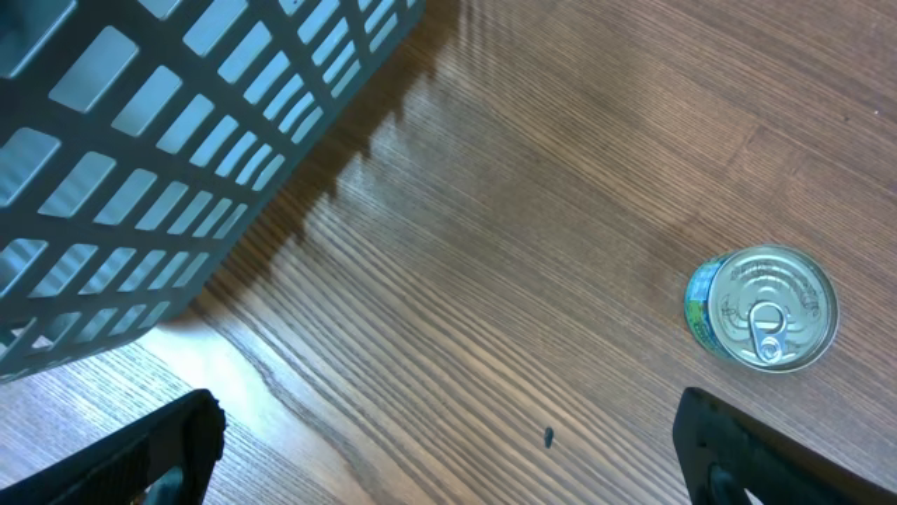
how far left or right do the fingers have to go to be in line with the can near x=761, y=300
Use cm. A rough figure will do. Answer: From here, 19 centimeters to the right.
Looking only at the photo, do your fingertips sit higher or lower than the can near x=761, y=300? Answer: In the photo, the fingertips appear lower than the can near x=761, y=300.
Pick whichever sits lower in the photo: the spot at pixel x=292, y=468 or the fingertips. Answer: The spot at pixel x=292, y=468 is lower in the photo.
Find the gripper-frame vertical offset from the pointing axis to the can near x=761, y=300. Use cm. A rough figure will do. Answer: The gripper should go 7 centimeters down.
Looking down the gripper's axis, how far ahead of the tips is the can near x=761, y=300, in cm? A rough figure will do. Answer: 16 centimeters in the pointing direction.
